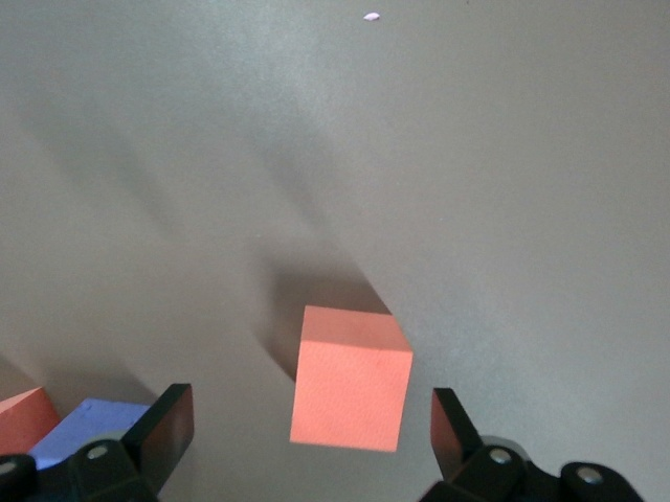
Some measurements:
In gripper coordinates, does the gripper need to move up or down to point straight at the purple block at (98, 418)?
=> down
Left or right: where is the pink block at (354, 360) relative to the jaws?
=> right
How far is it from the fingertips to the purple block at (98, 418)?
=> 181 millimetres
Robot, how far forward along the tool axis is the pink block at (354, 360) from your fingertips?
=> 49 millimetres
